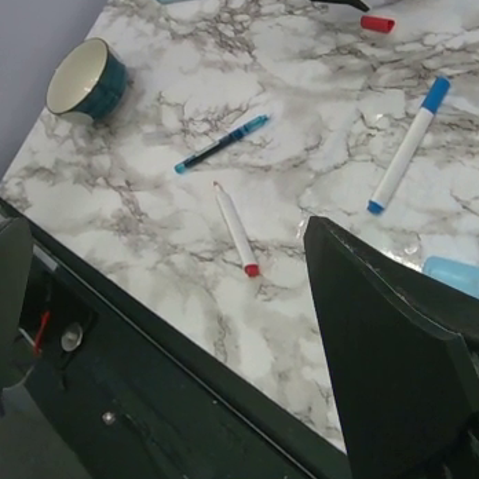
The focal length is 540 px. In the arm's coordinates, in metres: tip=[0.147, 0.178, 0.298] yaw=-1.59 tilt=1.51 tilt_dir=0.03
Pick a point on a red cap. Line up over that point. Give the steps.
Red cap: at (375, 24)
Spot straight below the gripper: (458, 403)
Gap right in the picture ≈ 0.022 m (measured parallel to the ground, though from here the point appears left of the landing spot)
Gap up in the picture ≈ 0.325 m
Picture right, in the arm's axes = (cos(yaw), sin(yaw)) = (cos(-1.59), sin(-1.59)) = (-0.019, -1.000)
Picture up, in the arm's axes = (-sin(yaw), cos(yaw)) = (1.000, -0.019)
Move = gap right × picture right + gap up × picture up = 0.022 × (-0.019, -1.000) + 0.325 × (1.000, -0.019) = (0.325, -0.028) m
New position = tip + move = (0.147, 0.178) + (0.325, -0.028) = (0.472, 0.150) m
Distance to move = √(0.325² + (-0.028)²) = 0.326 m
Lined up to begin with (within 0.02 m)? 0.326 ≥ 0.02, so no
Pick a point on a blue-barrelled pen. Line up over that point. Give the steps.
Blue-barrelled pen: at (249, 127)
Spot straight below the gripper: (458, 403)
Gap right in the picture ≈ -0.121 m
Gap up in the picture ≈ 0.274 m
Picture right, in the arm's axes = (cos(yaw), sin(yaw)) = (cos(-1.59), sin(-1.59)) = (-0.019, -1.000)
Picture up, in the arm's axes = (-sin(yaw), cos(yaw)) = (1.000, -0.019)
Move = gap right × picture right + gap up × picture up = -0.121 × (-0.019, -1.000) + 0.274 × (1.000, -0.019) = (0.276, 0.116) m
New position = tip + move = (0.147, 0.178) + (0.276, 0.116) = (0.423, 0.294) m
Distance to move = √(0.276² + 0.116²) = 0.299 m
Lined up to begin with (within 0.02 m)? 0.299 ≥ 0.02, so no
